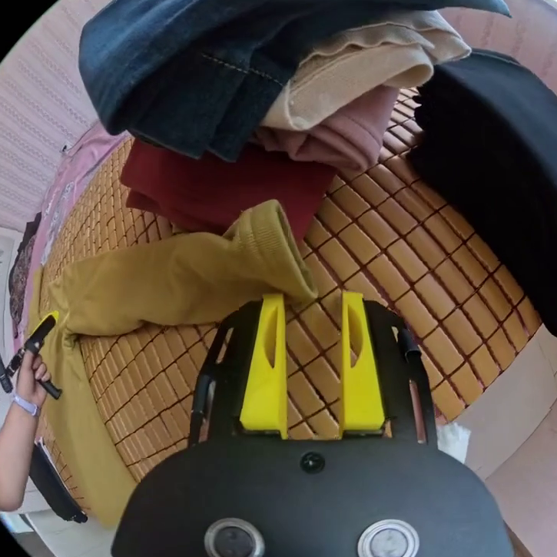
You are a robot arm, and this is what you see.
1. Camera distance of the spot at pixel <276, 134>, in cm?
13.4 cm
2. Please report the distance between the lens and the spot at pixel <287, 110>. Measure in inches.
3.8 in
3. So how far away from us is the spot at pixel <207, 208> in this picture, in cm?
18.3 cm
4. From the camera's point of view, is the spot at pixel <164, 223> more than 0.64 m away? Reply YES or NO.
NO
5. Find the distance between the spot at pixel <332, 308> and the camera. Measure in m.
0.169 m
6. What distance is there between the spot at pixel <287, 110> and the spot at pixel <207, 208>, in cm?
11.3 cm
